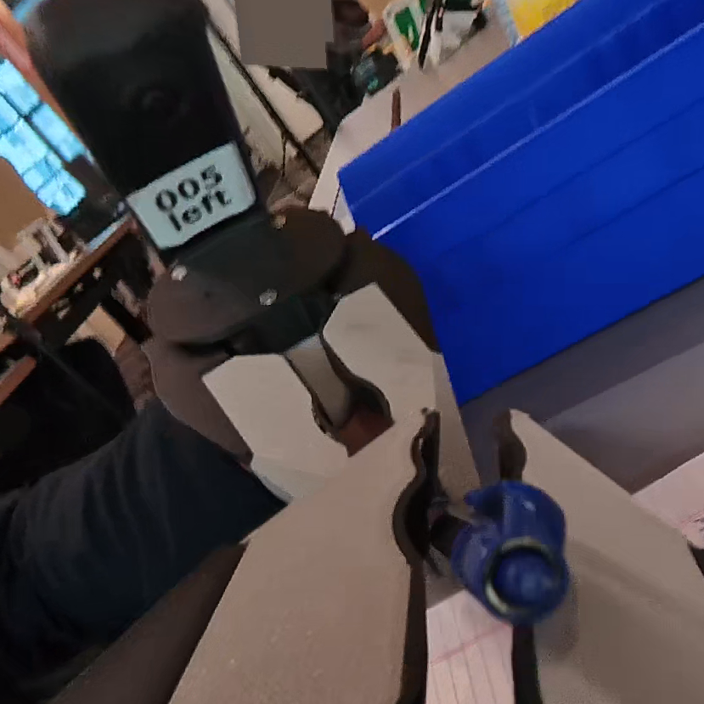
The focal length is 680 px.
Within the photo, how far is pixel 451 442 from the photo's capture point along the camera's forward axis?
18.9 centimetres

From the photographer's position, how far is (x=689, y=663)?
0.067 meters

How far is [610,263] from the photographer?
31.7cm

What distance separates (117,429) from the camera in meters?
2.341

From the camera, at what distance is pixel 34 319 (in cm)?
232.9

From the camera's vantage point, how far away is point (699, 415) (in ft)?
0.802

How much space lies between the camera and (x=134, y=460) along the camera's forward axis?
0.387 m

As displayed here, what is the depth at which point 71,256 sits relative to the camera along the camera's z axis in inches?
109.96

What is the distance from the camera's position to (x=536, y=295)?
1.080ft
